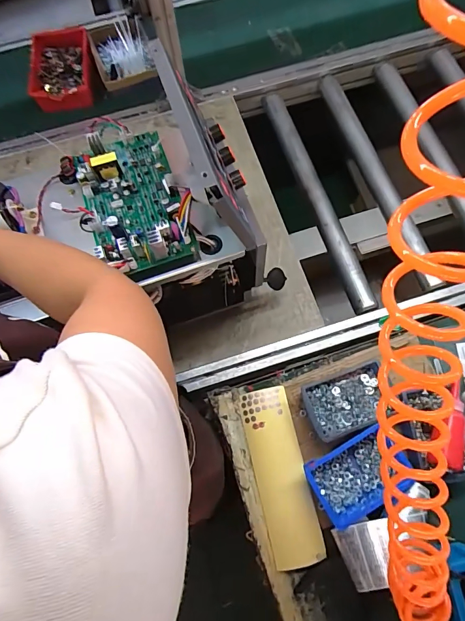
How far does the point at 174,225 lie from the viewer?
47.5 centimetres

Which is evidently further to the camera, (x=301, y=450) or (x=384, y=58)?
(x=384, y=58)

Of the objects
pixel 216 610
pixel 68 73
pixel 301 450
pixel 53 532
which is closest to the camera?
pixel 53 532

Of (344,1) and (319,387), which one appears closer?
(319,387)

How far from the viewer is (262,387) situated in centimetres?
66.3

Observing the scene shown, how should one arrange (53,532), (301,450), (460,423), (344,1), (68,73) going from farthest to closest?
1. (344,1)
2. (68,73)
3. (301,450)
4. (460,423)
5. (53,532)

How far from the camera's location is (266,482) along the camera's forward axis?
616 mm

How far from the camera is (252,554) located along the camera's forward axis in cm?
124.9

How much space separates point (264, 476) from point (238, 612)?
88.2 centimetres

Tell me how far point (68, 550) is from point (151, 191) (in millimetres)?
469

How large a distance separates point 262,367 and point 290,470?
0.606ft

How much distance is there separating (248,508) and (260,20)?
1165mm

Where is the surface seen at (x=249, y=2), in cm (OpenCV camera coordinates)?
(4.9, -86.3, 104.5)

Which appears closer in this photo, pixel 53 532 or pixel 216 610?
pixel 53 532

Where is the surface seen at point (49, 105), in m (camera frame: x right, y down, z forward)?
(-0.438, -0.491, 0.893)

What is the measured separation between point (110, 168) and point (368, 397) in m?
0.537

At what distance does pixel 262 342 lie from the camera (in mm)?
711

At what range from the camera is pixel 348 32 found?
1.040 meters

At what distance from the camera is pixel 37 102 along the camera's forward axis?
90.7 cm

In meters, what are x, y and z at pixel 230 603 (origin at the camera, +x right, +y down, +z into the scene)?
(-0.005, 0.940, 1.194)

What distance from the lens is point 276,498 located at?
0.606 meters

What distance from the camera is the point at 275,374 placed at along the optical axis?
0.676 meters

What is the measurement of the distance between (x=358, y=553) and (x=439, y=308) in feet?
1.359
